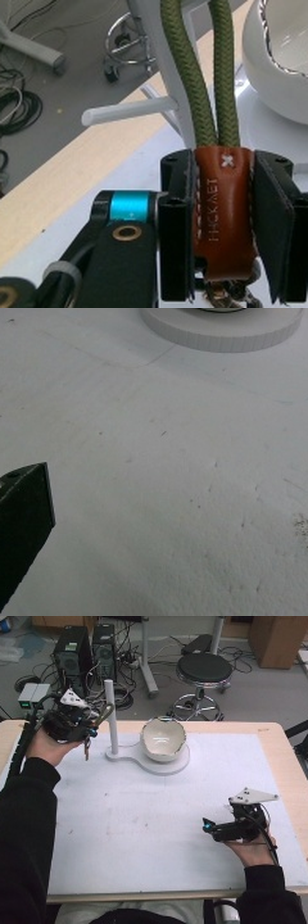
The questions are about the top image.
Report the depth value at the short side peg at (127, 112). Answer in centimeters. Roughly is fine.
16 cm
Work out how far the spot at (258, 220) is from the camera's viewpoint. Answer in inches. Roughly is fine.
4 in
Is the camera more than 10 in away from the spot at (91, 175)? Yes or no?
Yes
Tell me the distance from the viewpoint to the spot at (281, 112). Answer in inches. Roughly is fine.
11 in
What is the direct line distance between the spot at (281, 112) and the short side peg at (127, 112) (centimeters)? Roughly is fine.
16 cm
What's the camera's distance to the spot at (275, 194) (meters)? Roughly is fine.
0.08 m
